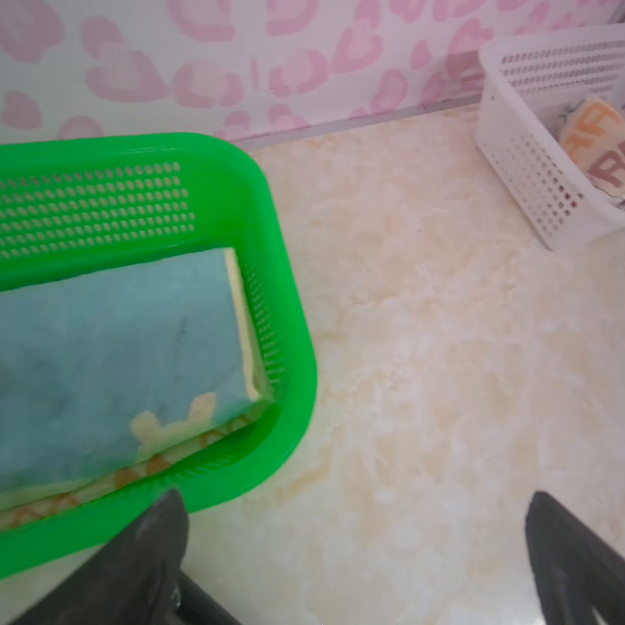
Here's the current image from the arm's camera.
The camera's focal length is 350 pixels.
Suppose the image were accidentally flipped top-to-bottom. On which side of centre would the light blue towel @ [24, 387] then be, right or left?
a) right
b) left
b
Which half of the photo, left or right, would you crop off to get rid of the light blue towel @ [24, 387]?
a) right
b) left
b
